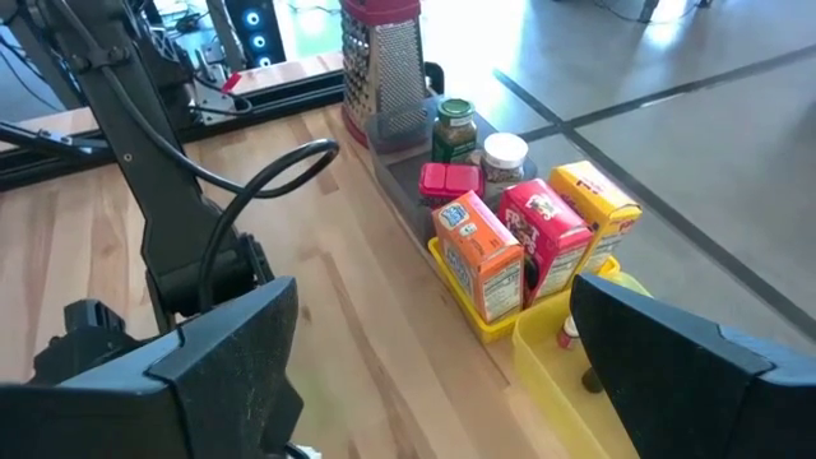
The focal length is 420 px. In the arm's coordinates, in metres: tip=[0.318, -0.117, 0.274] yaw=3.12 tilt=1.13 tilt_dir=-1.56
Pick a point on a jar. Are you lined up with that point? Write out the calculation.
Jar: pixel (454, 126)
Spot straight below the gripper: below the picture
Offset right in the picture ~ 0.033 m
Offset up in the picture ~ 0.356 m
Picture right, in the arm's axes = (cos(yaw), sin(yaw)) = (cos(3.12), sin(3.12)) = (-1.000, 0.022)
Picture up, in the arm's axes = (-sin(yaw), cos(yaw)) = (-0.022, -1.000)
Move = offset right * picture right + offset up * picture up = 0.033 * (-1.000, 0.022) + 0.356 * (-0.022, -1.000) = (-0.041, -0.355) m
Target = tip + move = (0.318, -0.117) + (-0.041, -0.355) = (0.277, -0.472) m
Length of the move = sqrt((-0.041)**2 + (-0.355)**2) = 0.357 m
Lined up (within 0.02 m)? 0.357 >= 0.02, so no
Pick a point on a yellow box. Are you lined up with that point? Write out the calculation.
Yellow box: pixel (607, 209)
Spot straight below the gripper: below the picture
Offset right in the picture ~ 0.144 m
Offset up in the picture ~ 0.183 m
Picture right, in the arm's axes = (cos(yaw), sin(yaw)) = (cos(3.12), sin(3.12)) = (-1.000, 0.022)
Picture up, in the arm's axes = (-sin(yaw), cos(yaw)) = (-0.022, -1.000)
Move = offset right * picture right + offset up * picture up = 0.144 * (-1.000, 0.022) + 0.183 * (-0.022, -1.000) = (-0.148, -0.180) m
Target = tip + move = (0.318, -0.117) + (-0.148, -0.180) = (0.170, -0.297) m
Length of the move = sqrt((-0.148)**2 + (-0.180)**2) = 0.233 m
Lined up (within 0.02 m)? 0.233 >= 0.02, so no
